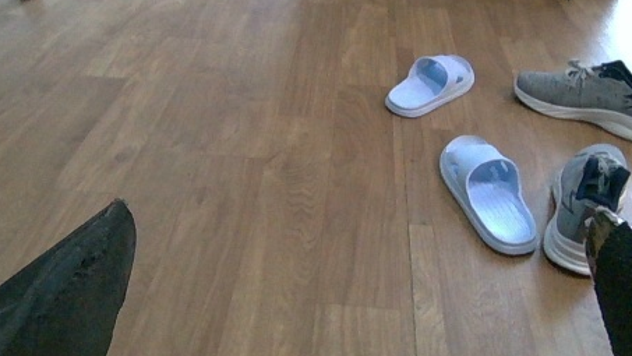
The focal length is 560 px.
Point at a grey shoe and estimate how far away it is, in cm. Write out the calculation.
Location: (603, 95)
Edges: (587, 121), (604, 63)
Apparent size = √((604 − 587)² + (121 − 63)²) = 60 px
True size ≈ 10.7 cm
Depth = focal length × true size ÷ apparent size = 560 × 10.7 ÷ 60 = 99.9 cm
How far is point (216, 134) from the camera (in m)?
0.965
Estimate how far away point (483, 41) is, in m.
1.297
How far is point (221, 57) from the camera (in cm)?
121.3
